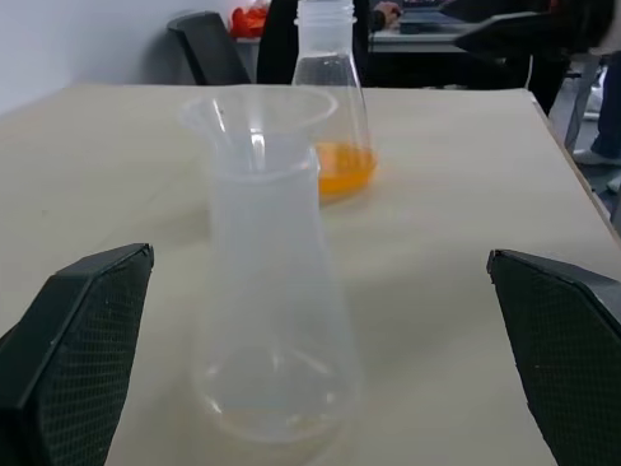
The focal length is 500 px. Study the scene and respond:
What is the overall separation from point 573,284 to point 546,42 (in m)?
0.322

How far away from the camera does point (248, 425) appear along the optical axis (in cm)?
22.6

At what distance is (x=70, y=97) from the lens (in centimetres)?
79.2

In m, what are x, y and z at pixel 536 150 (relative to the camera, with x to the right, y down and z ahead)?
(0.237, -0.086, 0.535)

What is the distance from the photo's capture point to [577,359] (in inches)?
2.94

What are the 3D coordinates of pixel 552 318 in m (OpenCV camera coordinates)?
(0.038, 0.014, 0.081)

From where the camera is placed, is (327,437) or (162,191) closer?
(327,437)

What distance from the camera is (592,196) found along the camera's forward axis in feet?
1.451

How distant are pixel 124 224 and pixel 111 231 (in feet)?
0.040

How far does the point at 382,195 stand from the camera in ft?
1.411

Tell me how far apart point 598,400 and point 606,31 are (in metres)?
0.345

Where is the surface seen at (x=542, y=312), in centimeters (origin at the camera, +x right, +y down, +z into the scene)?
(3.8, 1.3, 8.4)

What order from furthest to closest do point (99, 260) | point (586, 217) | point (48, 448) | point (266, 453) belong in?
1. point (586, 217)
2. point (266, 453)
3. point (99, 260)
4. point (48, 448)

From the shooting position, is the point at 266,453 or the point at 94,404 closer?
the point at 94,404

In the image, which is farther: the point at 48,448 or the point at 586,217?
the point at 586,217

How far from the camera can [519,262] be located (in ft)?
0.307

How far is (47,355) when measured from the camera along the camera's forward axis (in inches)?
2.36

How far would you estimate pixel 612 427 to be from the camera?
6.8 centimetres

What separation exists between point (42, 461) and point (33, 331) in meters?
0.016

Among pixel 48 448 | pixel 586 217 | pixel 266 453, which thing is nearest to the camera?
pixel 48 448

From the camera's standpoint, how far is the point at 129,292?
8.5 centimetres

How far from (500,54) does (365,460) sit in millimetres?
283
